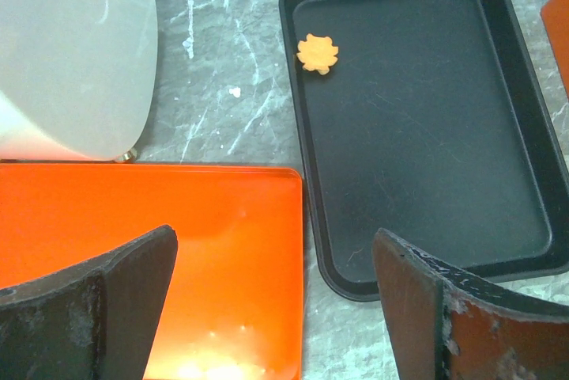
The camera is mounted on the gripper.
- Looking at this photo, which direction (right or left) should the gripper shift to avoid the orange cookie?
[A] left
[B] right
- [A]
- The orange lid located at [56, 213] doesn't move. Which way, right or left, does the orange cookie need to travel in the image to reach it?
[A] right
[B] left
- [B]
- In this wrist-camera shot, is the black baking tray located at [433, 156] to the right or the left of the orange cookie?
[A] left
[B] right
- [B]
- Measured from the orange cookie, is the orange lid up or down in the camera frame?
[A] down
[B] up
- [A]
- To head to the orange cookie, should the black baking tray located at [433, 156] move down or up in the image?
[A] down
[B] up
- [B]
- Does a forward translation of 19 centimetres carry the gripper's fingertips past the point level with the orange cookie?
[A] Yes
[B] No
- [B]
